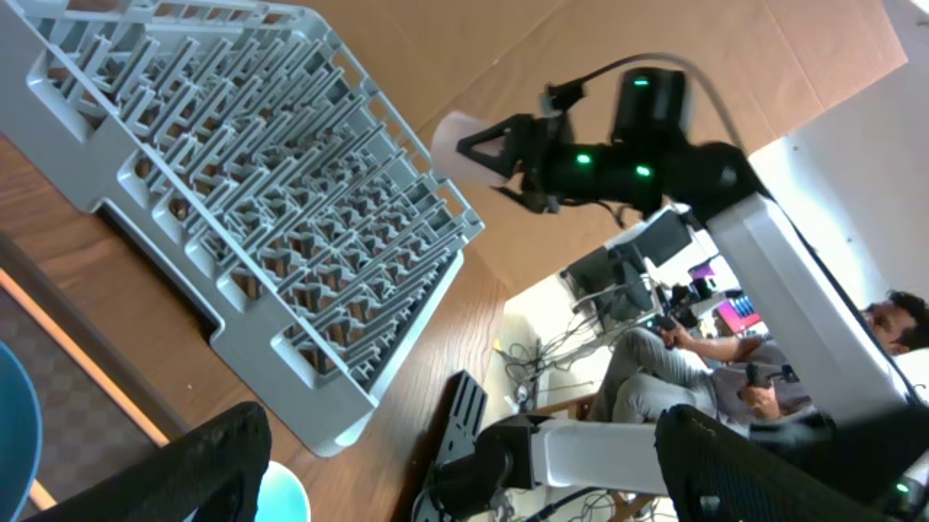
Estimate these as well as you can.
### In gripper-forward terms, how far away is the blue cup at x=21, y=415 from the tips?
13.8 centimetres

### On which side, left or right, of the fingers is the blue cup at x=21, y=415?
Left

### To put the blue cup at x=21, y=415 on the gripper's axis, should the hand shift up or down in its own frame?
Down

